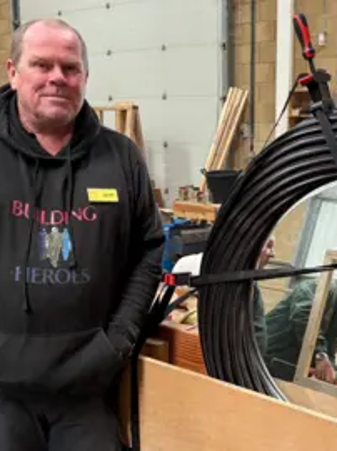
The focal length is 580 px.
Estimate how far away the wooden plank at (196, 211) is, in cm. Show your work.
Opposite edges: (172, 207), (217, 213)
Real span ≈ 38.5 cm
Apparent span = √((217 - 172)² + (213 - 207)²) = 45 px
Depth = focal length · real span / apparent span = 580 · 38.5 / 45 = 496.2 cm
